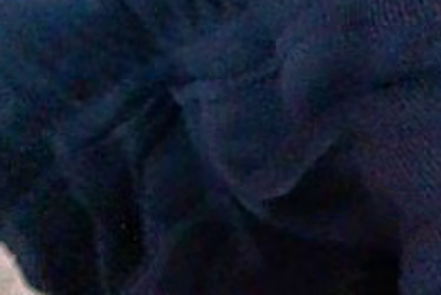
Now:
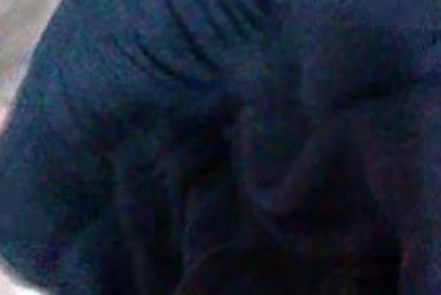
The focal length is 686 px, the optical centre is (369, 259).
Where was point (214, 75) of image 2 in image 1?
moved
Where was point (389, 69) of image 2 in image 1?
moved
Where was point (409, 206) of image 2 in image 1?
on the gripper
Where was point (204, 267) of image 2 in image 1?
on the gripper
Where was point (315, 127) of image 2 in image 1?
on the gripper
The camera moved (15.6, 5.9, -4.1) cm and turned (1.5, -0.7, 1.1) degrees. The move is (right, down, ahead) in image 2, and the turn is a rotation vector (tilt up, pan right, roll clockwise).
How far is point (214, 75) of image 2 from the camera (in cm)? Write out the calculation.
In image 1: it moved, so can't triangulate
Estimated depth ≈ 10.9 cm
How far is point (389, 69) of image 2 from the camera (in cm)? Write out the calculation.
In image 1: it moved, so can't triangulate
Estimated depth ≈ 7.3 cm
